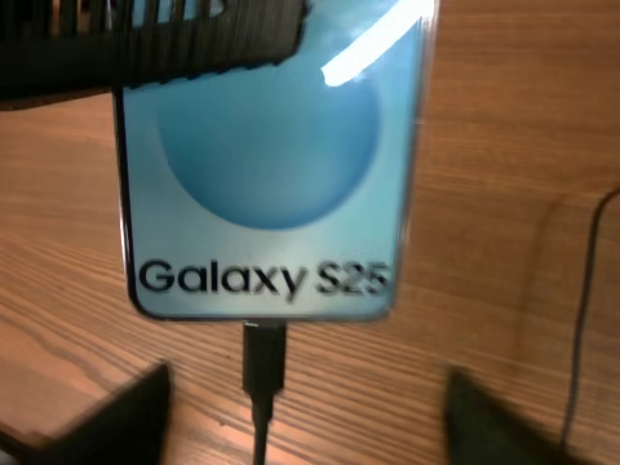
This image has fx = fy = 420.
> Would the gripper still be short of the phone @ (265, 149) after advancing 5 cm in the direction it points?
no
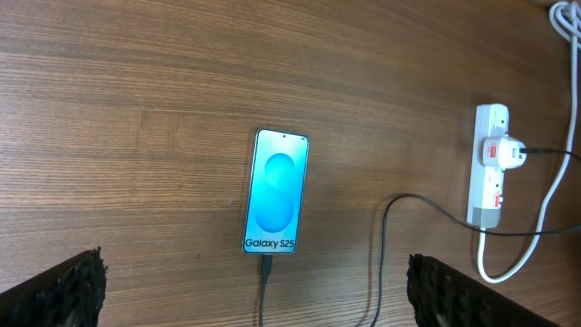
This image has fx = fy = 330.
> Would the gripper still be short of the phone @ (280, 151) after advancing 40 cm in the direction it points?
no
